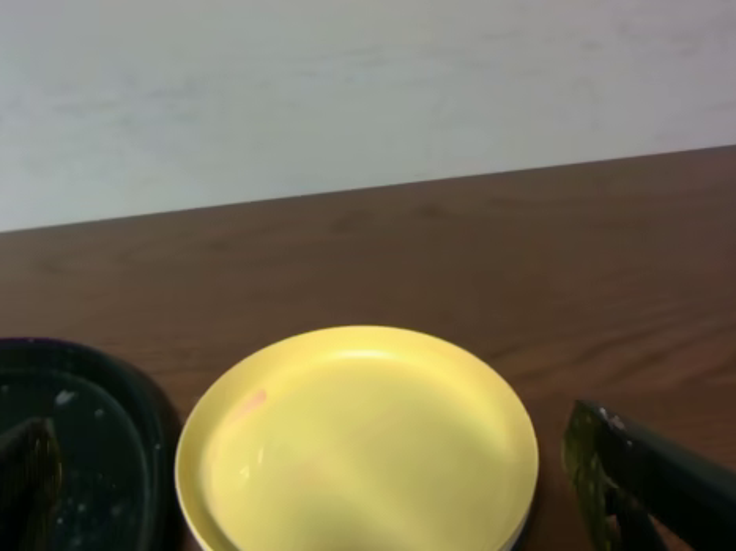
Along the viewing direction, how far away is the yellow plate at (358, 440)? -> ~11.5 inches
The gripper must shift which way to line up with the yellow plate, left or right? -> Right
